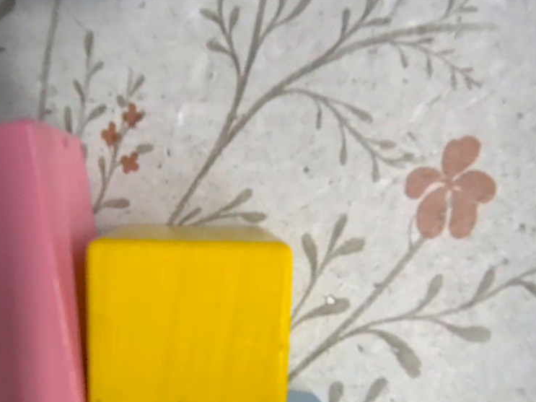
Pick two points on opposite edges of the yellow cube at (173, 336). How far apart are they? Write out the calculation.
Actual size ≈ 3.4 cm
Opposite edges: (84, 335), (289, 339)
Size in pixels = √((289 − 84)² + (339 − 335)²) = 205 px
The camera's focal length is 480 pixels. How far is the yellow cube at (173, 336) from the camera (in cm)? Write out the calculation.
Depth = focal length × actual size / size in pixels = 480 × 3.4 / 205 = 8.0 cm
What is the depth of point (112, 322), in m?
0.08
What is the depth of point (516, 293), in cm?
10.7
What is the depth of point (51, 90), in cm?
10.3
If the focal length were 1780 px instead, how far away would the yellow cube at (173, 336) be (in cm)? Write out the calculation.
Depth = focal length × actual size / size in pixels = 1780 × 3.4 / 205 = 29.5 cm
